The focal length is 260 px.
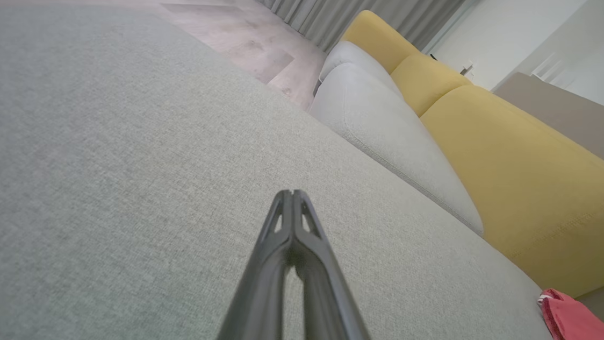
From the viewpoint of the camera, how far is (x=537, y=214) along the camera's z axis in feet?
2.34

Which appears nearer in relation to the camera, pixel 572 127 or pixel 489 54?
pixel 572 127

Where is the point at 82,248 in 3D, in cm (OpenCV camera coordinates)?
(-11.2, 4.0, 12.5)

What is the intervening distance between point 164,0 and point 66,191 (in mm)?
1786

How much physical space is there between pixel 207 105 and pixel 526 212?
88.9cm

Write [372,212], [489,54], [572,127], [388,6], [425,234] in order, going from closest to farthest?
[372,212]
[425,234]
[572,127]
[489,54]
[388,6]

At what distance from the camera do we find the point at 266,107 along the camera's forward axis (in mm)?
350

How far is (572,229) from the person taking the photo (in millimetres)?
649

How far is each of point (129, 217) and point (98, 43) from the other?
0.676ft

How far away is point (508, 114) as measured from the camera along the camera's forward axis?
41.91 inches

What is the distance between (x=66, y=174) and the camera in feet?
0.47

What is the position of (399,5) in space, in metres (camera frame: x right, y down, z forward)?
(1.134, -1.915, 3.103)

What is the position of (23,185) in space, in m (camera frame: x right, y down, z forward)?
(-0.147, 0.008, 0.126)

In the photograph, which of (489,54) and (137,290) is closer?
(137,290)

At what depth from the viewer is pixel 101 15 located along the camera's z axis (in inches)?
11.60

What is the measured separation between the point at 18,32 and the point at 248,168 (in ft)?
0.74

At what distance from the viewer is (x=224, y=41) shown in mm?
1561

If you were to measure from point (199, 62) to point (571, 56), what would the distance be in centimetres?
214.9

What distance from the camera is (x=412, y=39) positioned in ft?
10.67

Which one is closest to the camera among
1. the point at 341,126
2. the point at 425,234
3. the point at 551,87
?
the point at 425,234

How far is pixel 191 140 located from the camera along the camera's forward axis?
0.22 metres

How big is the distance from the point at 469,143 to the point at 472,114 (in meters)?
0.20

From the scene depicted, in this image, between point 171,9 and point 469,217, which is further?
point 171,9
